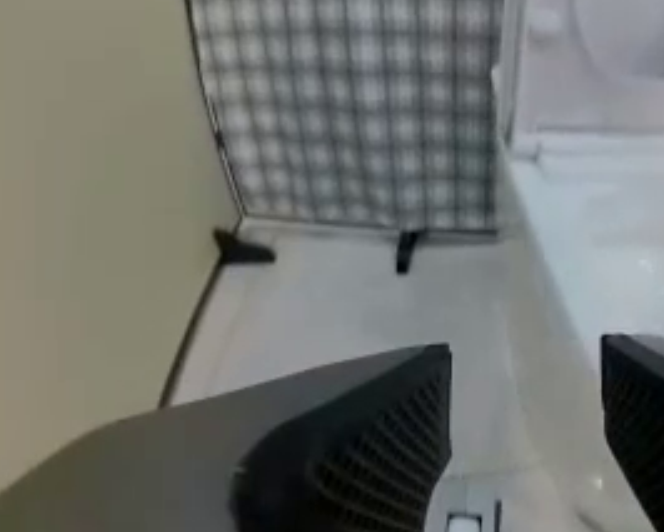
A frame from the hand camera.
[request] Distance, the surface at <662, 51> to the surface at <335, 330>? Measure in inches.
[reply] Close to 31.9 in.
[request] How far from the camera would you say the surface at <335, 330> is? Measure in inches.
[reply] It's roughly 34.0 in from the lens.
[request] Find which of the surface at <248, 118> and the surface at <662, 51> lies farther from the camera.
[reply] My answer is the surface at <248, 118>.
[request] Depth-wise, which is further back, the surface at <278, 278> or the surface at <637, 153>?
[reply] I think the surface at <278, 278>.
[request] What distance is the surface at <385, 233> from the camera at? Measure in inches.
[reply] That's 40.1 in.
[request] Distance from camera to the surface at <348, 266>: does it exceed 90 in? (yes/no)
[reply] No
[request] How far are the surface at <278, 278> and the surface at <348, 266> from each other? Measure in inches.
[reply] That's roughly 6.8 in.
